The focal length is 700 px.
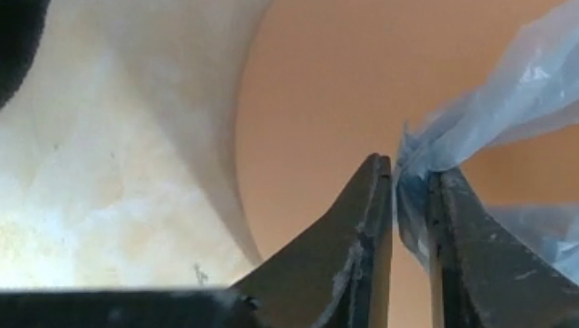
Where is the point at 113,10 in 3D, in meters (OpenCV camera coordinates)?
(-0.060, -0.054, 0.250)

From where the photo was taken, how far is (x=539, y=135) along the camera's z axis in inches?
5.95

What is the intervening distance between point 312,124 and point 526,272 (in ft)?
0.520

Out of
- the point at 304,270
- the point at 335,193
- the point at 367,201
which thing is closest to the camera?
the point at 304,270

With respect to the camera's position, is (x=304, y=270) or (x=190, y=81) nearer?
(x=304, y=270)

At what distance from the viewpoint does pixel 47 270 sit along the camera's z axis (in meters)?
0.258

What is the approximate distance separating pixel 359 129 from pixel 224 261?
0.341 ft

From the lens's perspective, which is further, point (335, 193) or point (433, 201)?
point (335, 193)

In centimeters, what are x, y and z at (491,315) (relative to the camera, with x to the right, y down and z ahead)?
(2.1, 1.5, 7.0)

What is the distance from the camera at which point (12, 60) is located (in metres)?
0.223

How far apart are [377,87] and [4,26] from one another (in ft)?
0.365

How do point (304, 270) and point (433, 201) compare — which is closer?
point (304, 270)

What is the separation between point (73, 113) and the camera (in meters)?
0.251

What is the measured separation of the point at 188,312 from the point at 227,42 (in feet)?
0.810

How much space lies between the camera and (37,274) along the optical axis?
25.6 centimetres

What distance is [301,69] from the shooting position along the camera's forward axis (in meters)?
0.247

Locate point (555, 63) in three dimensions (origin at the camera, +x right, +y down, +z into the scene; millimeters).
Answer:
(57, -21, 140)

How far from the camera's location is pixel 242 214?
29.5 cm

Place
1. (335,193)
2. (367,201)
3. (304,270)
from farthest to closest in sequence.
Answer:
(335,193), (367,201), (304,270)

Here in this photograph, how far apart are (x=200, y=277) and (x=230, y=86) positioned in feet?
0.252

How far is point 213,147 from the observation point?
28.2 centimetres

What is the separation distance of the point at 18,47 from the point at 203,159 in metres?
0.083

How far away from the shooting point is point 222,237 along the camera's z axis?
29.3 cm
